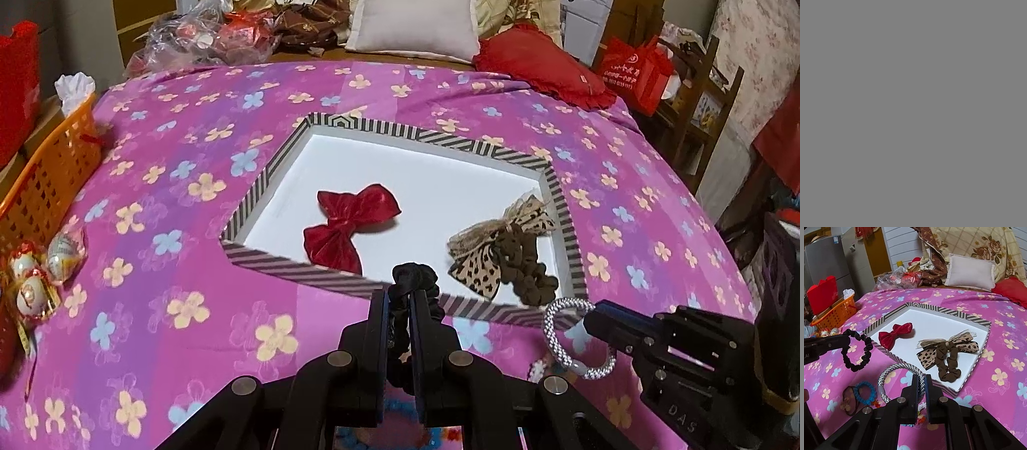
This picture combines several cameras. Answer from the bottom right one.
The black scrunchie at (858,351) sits 32 centimeters from the camera.
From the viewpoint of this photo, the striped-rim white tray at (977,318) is 28 centimeters away.
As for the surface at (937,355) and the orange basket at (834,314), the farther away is the orange basket at (834,314).
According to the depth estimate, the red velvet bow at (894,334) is 32 centimeters from the camera.
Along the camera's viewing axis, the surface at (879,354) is 29 centimeters out.
